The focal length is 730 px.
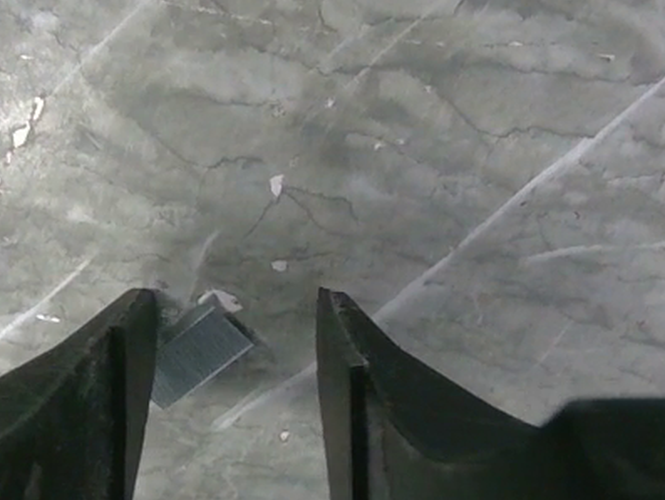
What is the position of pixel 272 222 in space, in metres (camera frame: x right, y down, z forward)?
(-0.013, -0.006, 0.146)

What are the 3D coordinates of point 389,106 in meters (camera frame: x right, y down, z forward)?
(0.010, -0.027, 0.138)

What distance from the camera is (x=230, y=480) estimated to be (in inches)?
6.84

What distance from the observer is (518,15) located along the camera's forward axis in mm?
134

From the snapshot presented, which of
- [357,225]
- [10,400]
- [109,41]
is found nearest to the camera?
[10,400]

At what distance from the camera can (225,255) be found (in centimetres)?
14.8

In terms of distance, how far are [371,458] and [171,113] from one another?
7.9 centimetres

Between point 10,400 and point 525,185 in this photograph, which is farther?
point 525,185

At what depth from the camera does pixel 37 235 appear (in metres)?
0.141

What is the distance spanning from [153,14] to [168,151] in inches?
1.01

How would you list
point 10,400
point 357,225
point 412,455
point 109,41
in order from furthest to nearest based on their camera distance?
point 357,225 > point 109,41 > point 10,400 > point 412,455

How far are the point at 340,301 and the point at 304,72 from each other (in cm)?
4.2

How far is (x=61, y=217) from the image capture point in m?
0.139

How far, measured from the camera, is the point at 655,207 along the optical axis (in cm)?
15.5

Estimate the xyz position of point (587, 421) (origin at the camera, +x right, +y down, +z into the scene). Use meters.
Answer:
(0.012, 0.008, 0.038)

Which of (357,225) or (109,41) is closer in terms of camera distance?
(109,41)

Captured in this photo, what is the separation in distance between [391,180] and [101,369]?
6.8cm

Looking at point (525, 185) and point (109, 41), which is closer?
point (109, 41)

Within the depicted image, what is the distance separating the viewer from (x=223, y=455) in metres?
0.170

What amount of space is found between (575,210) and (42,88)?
0.352 ft

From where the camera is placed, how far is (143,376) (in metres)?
0.140

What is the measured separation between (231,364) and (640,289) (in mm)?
90

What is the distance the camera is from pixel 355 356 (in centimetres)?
10.4
